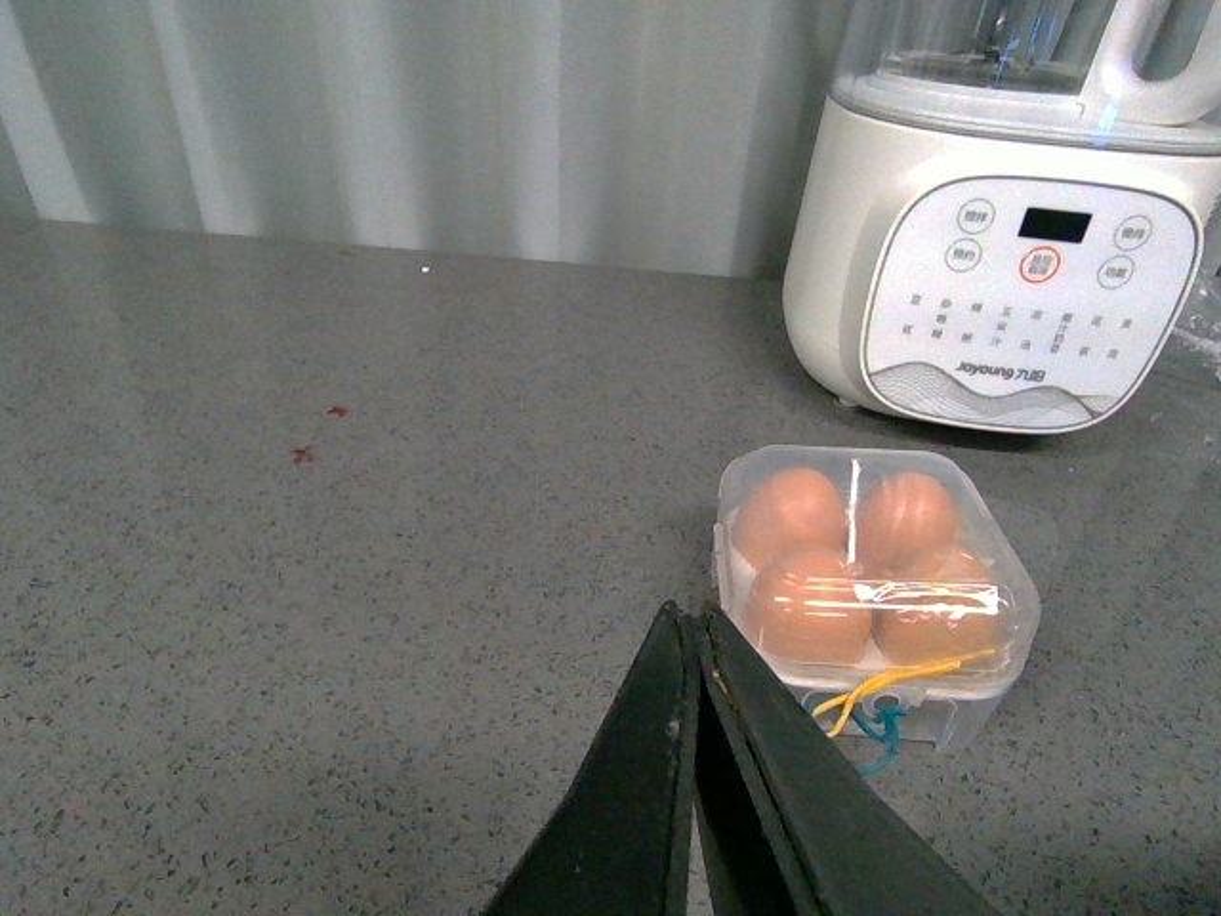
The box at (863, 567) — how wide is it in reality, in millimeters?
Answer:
107
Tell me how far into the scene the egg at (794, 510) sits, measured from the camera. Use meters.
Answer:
0.276
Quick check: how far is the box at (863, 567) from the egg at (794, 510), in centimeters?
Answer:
3.6
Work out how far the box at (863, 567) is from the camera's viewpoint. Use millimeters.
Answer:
249
